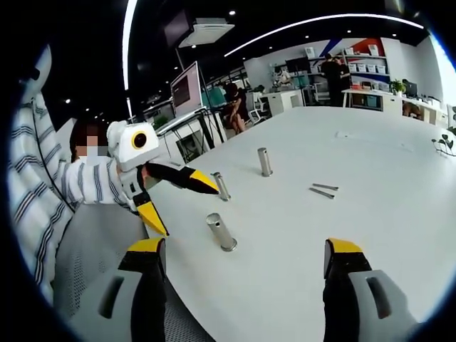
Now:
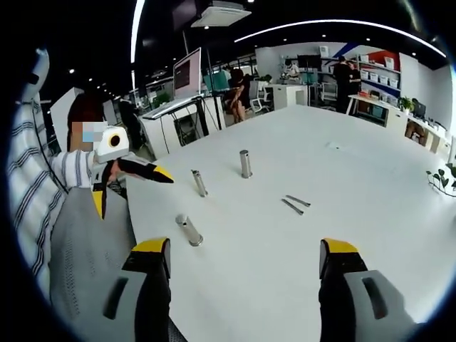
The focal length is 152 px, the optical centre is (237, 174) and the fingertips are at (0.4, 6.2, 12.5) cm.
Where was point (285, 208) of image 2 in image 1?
[315, 195]
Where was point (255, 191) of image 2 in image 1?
[279, 186]
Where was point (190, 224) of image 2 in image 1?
[223, 225]
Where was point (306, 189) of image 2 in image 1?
[329, 176]
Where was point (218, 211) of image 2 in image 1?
[246, 212]
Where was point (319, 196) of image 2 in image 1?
[343, 179]
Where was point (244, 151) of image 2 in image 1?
[262, 148]
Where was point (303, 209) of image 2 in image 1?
[333, 193]
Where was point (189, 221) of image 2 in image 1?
[221, 221]
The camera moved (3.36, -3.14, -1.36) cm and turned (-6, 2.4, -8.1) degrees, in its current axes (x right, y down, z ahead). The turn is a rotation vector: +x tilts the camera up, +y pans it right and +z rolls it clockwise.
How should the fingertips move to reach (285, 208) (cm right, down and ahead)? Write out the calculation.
Match in image 1: (315, 195)
Lens distortion: too large to triangulate
Depth by eye ≈ 26.5 cm
Right of the camera ≈ 8.9 cm
Down from the camera ≈ 6.3 cm
Offset = (right, down, depth) − fingertips = (8.9, 6.3, 26.5) − (0.4, 6.2, 12.5) = (8.5, 0.1, 14.0) cm
Would closing now pinch that exact spot? no
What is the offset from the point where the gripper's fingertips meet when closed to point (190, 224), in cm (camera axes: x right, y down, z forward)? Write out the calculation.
Match in image 1: (223, 225)
Lens distortion: too large to triangulate
Depth by eye ≈ 20.2 cm
Right of the camera ≈ -6.7 cm
Down from the camera ≈ 7.2 cm
Offset = (right, down, depth) − fingertips = (-6.7, 7.2, 20.2) − (0.4, 6.2, 12.5) = (-7.1, 1.0, 7.7) cm
Would closing now pinch that exact spot? no
